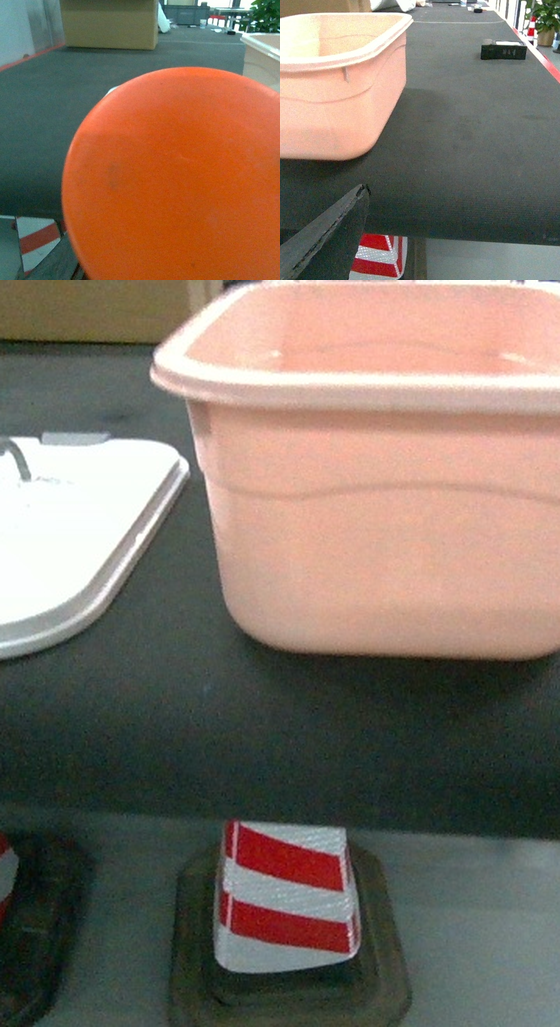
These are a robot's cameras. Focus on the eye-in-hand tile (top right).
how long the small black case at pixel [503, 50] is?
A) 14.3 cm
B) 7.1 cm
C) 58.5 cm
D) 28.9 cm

A)

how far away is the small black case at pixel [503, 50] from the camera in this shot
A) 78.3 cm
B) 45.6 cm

A)

